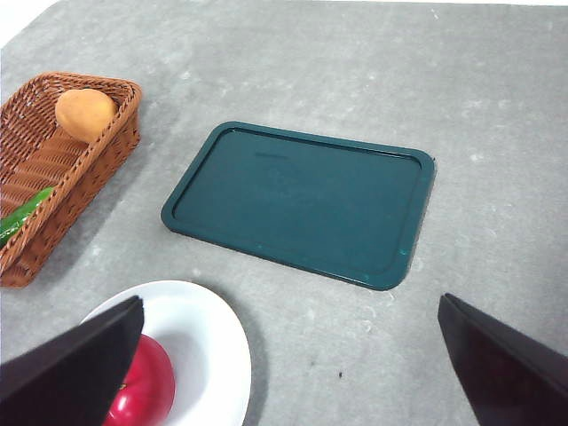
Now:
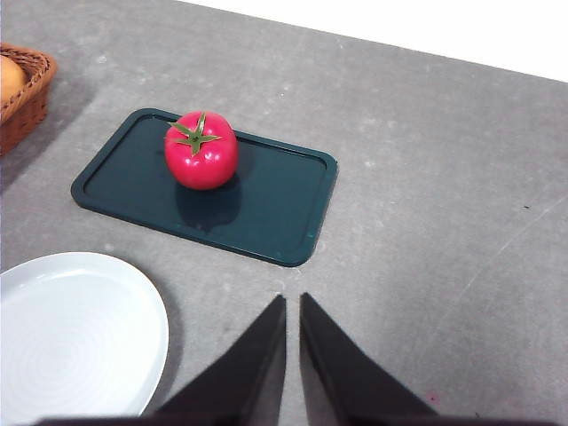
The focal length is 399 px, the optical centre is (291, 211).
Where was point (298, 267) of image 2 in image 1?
[390, 291]
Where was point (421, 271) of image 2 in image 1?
[549, 293]
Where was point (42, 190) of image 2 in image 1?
[137, 216]
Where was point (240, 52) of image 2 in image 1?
[320, 44]
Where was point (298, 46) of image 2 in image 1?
[385, 25]
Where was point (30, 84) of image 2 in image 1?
[118, 115]
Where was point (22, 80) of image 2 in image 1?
[112, 111]
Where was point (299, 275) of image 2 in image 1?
[391, 300]
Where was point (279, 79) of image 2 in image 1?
[363, 68]
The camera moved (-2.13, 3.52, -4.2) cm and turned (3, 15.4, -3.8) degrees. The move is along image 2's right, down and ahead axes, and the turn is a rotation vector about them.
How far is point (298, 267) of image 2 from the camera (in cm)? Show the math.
Match in image 1: (390, 291)
Lens distortion: small
Without the rotation = (390, 291) rotated by (-3, -15.4, 3.8) degrees = (275, 313)
Disparity in y = 313 − 267 = 46 px
Pixels from centre = 313 − 211 = 102 px
Depth = (focal length × move down − pixels from centre × move ahead) ÷ disparity = (399 × 3.52 − 102 × (-4.2)) ÷ 46 = (1404.48 − (-428.4)) ÷ 46 = 1832.88 ÷ 46 = 39.8 cm
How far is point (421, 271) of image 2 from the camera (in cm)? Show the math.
Match in image 1: (549, 293)
Lens distortion: small
Without the rotation = (549, 293) rotated by (-3, -15.4, 3.8) degrees = (413, 316)
Disparity in y = 316 − 271 = 45 px
Pixels from centre = 316 − 211 = 105 px
Depth = (focal length × move down − pixels from centre × move ahead) ÷ disparity = (399 × 3.52 − 105 × (-4.2)) ÷ 45 = (1404.48 − (-441)) ÷ 45 = 1845.48 ÷ 45 = 41.0 cm
